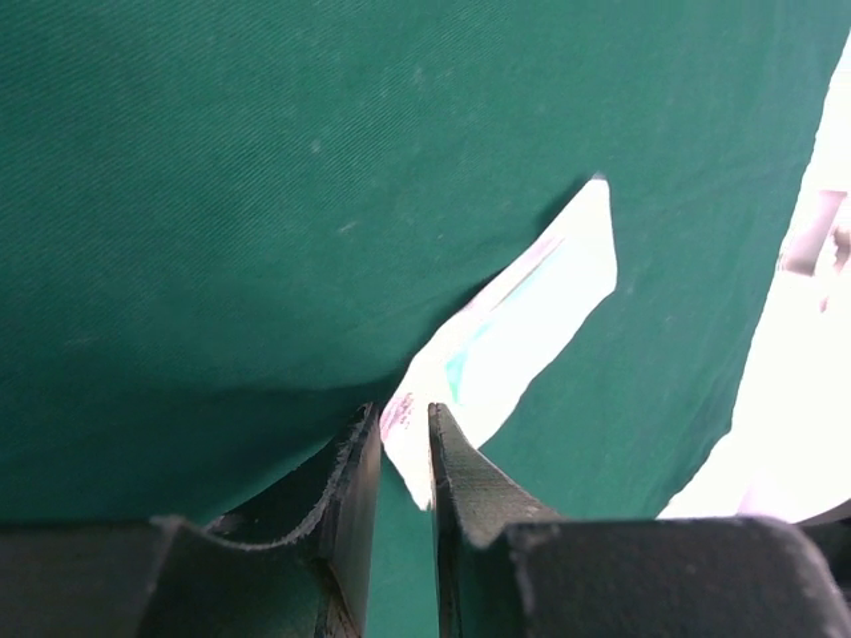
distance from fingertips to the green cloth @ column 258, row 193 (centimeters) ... 7.1
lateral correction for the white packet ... right
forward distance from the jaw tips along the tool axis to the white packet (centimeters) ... 2.5
